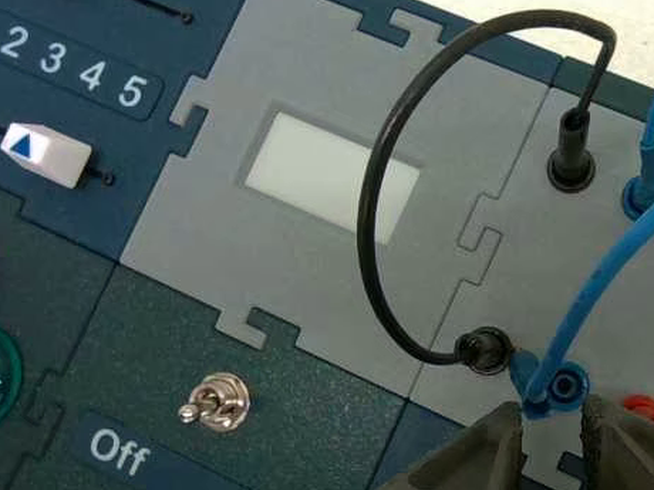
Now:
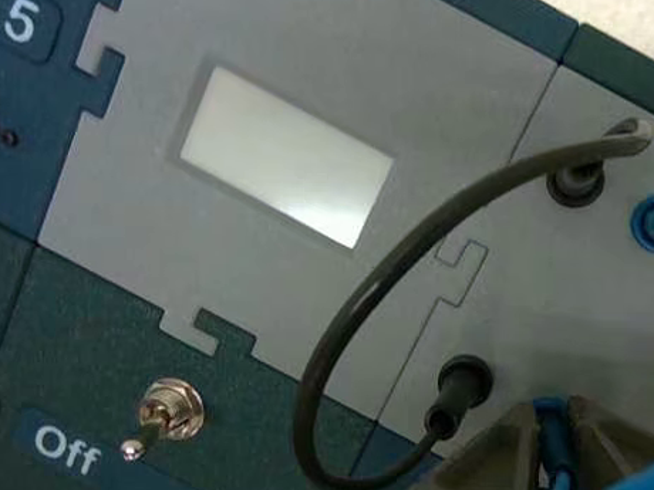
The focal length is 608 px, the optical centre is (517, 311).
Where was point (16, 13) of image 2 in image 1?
[129, 87]
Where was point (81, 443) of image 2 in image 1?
[133, 444]
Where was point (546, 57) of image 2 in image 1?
[540, 82]
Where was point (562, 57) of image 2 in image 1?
[552, 81]
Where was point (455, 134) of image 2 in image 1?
[470, 145]
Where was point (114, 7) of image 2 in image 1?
[204, 76]
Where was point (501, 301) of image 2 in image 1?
[515, 278]
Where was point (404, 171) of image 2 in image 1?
[429, 178]
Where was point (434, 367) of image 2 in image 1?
[459, 341]
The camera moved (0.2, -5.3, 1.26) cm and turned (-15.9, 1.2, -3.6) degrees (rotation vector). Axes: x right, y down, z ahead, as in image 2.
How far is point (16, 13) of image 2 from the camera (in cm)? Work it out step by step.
In image 1: (129, 87)
Lens distortion: small
With the camera's turn undone = (129, 87) rotated by (15.9, -1.2, 3.6) degrees = (66, -170)
Parallax in y = -170 - 13 = -183 px
Pixels from centre = -170 - 311 = -481 px
Depth = (focal length × move down - pixels from centre × move ahead) / parallax = (608 × (-5.3) - (-481) × 1.26) / (-183) = (-3222.4 - (-606.06)) / (-183) = -2616.34 / (-183) = 14.3 cm
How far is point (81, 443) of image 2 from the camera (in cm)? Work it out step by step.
In image 1: (133, 444)
Lens distortion: small
With the camera's turn undone = (133, 444) rotated by (15.9, -1.2, 3.6) degrees = (119, 249)
Parallax in y = 249 - 443 = -194 px
Pixels from centre = 249 - 311 = -62 px
Depth = (focal length × move down - pixels from centre × move ahead) / parallax = (608 × (-5.3) - (-62) × 1.26) / (-194) = (-3222.4 - (-78.12)) / (-194) = -3144.28 / (-194) = 16.2 cm
